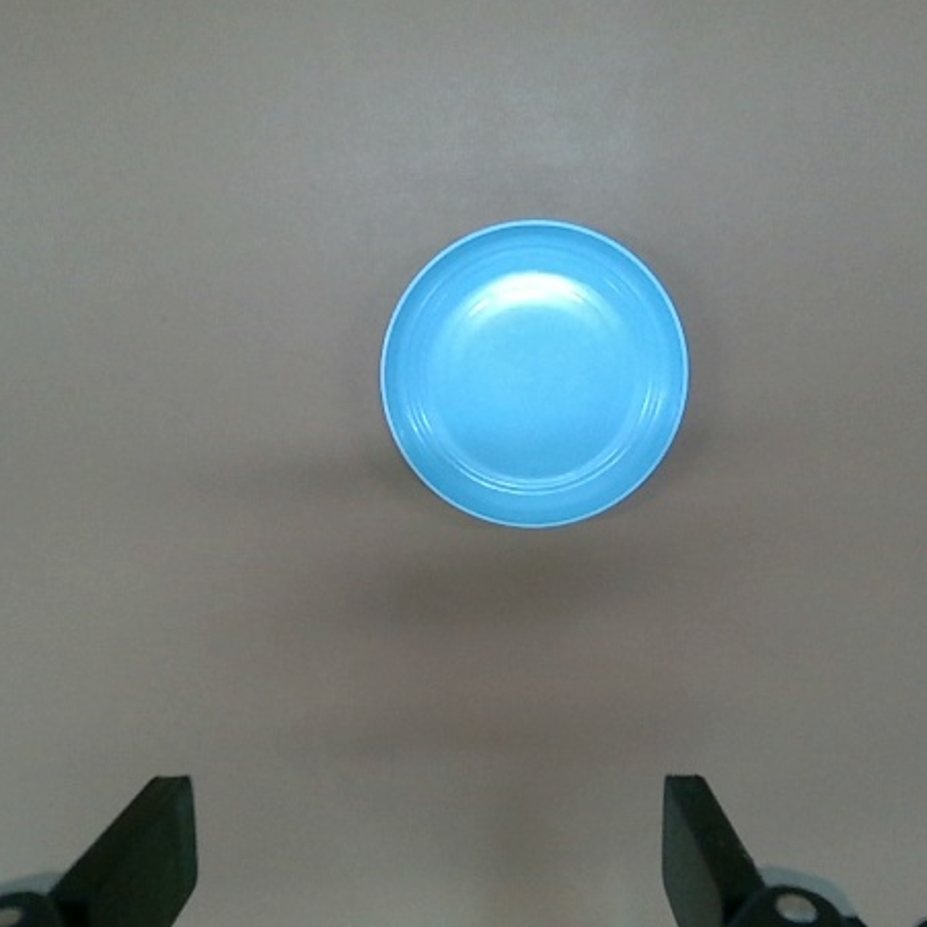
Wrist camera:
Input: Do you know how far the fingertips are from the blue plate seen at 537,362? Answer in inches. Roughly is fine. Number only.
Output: 15
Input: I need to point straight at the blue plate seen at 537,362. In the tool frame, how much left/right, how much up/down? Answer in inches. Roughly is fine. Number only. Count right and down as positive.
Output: (2, -4)
